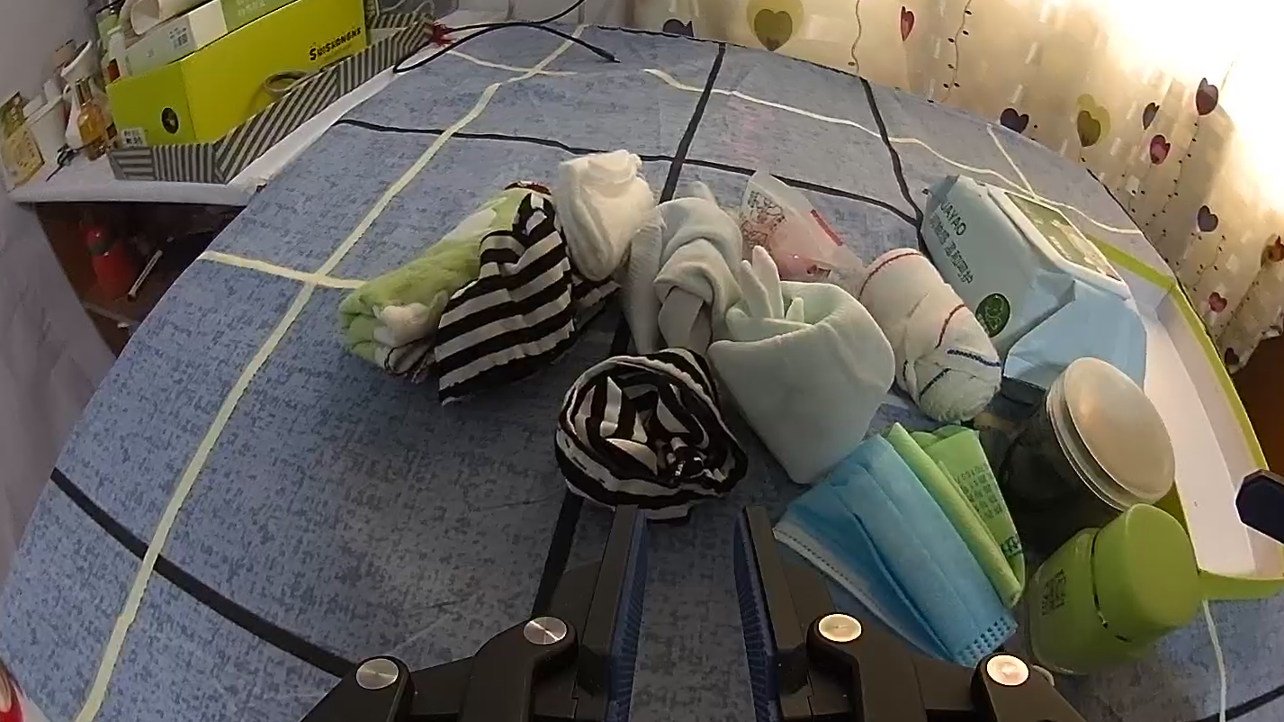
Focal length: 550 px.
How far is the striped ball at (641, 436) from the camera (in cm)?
19.3
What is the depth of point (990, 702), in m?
0.058
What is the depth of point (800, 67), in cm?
51.6
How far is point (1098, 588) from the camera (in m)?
0.140
